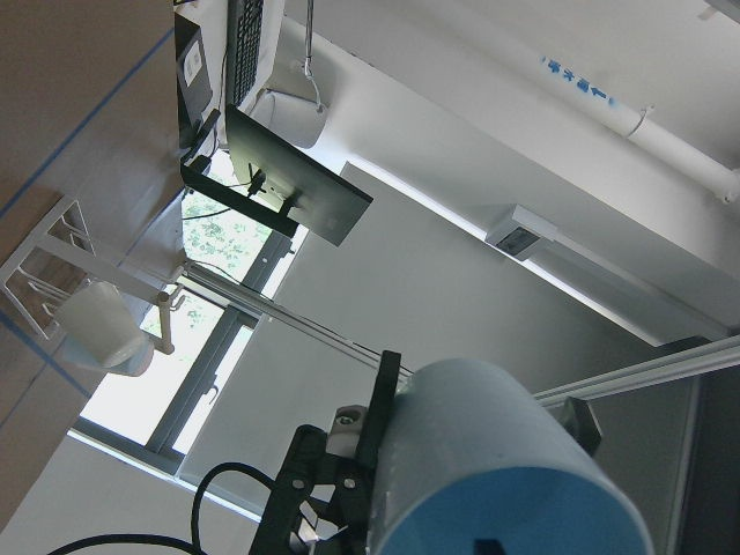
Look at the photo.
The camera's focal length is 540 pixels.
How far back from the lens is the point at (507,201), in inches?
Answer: Somewhere near 104.2 inches.
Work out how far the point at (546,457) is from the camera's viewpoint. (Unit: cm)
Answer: Somewhere near 17.5 centimetres.
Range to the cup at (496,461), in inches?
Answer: Roughly 6.8 inches from the viewpoint.
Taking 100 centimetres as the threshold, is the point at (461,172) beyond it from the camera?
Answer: Yes.
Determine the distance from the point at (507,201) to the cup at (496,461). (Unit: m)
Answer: Close to 2.593 metres.
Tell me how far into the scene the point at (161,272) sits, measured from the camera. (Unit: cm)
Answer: It's about 125.6 centimetres away.
